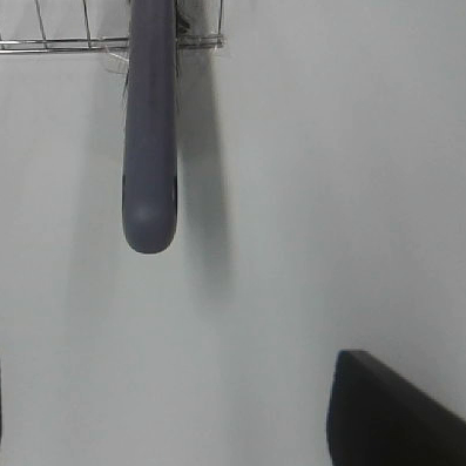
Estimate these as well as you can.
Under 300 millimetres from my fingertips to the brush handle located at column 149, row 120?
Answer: yes
